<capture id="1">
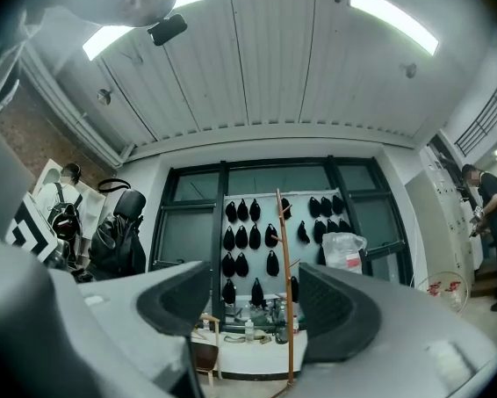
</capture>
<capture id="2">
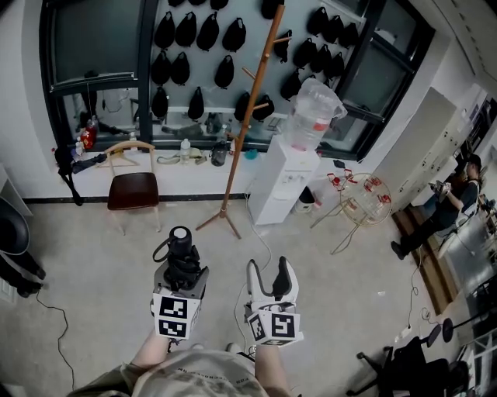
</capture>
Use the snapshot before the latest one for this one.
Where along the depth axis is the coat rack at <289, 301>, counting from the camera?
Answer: It's 0.70 metres away.
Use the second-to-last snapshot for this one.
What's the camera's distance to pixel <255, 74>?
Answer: Pixel <255, 74> sits about 1.13 metres away.
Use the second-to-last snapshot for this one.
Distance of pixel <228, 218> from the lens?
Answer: 1.62 metres from the camera.
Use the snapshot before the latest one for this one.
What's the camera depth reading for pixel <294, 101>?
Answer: Approximately 1.40 metres.
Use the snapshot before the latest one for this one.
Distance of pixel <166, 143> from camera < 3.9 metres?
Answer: Yes
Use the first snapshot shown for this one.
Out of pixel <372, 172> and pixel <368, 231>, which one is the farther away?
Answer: Pixel <372, 172> is the farther one.
